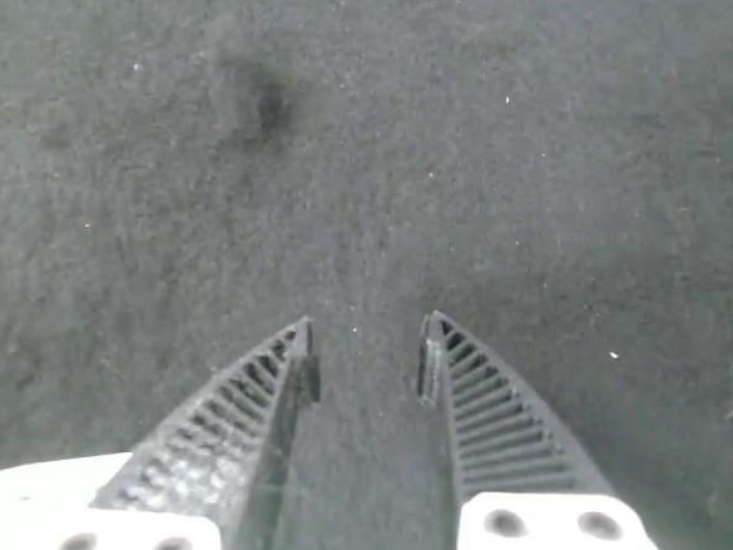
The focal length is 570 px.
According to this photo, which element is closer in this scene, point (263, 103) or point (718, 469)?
point (718, 469)

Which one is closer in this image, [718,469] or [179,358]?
[718,469]

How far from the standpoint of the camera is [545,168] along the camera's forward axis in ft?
0.55

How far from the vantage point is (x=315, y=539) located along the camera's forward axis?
0.15 m

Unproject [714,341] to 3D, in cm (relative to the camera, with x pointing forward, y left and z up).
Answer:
(15.2, -9.3, -1.8)

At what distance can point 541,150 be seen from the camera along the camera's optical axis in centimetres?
17.0

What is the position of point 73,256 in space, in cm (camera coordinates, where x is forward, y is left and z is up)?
(18.2, 9.3, 0.6)

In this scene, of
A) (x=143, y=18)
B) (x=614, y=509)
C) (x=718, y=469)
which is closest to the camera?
(x=614, y=509)

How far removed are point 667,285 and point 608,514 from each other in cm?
9.8

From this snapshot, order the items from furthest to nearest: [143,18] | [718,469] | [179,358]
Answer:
[143,18], [179,358], [718,469]

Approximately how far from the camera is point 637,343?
0.506 feet

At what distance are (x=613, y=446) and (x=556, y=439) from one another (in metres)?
0.07

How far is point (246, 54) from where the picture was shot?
0.19 meters

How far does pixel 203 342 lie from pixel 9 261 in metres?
0.07

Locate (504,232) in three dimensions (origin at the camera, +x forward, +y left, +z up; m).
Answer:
(0.166, -0.040, 0.012)

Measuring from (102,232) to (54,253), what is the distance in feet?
0.06

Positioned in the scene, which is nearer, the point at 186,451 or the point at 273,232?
the point at 186,451

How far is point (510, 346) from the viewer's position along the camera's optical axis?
0.16 m

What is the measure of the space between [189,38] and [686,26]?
0.524ft

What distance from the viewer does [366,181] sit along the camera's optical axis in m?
0.17

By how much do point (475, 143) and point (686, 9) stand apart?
0.254ft

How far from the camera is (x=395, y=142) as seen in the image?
176 mm

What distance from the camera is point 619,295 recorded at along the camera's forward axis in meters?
0.16
